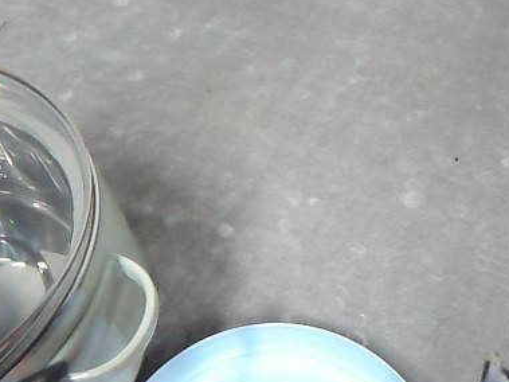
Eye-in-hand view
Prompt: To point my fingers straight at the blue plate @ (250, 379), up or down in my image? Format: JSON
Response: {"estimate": "down"}

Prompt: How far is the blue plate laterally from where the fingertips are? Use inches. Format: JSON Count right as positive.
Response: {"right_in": -0.7}

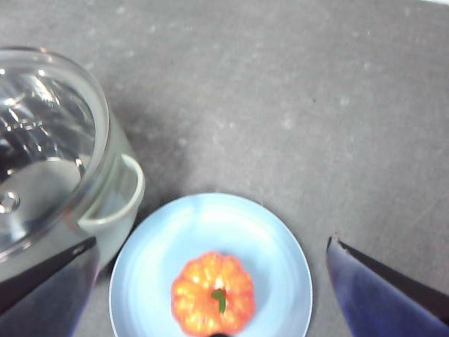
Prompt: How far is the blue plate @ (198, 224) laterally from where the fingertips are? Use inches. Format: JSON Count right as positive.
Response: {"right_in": -0.7}

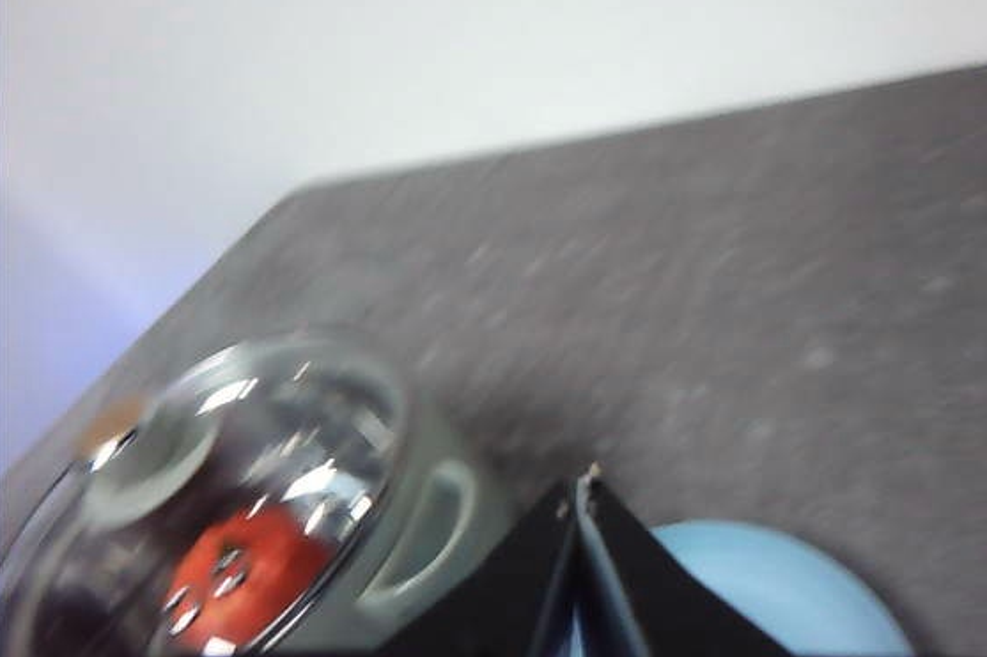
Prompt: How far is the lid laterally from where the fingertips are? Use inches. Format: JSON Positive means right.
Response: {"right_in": -8.5}

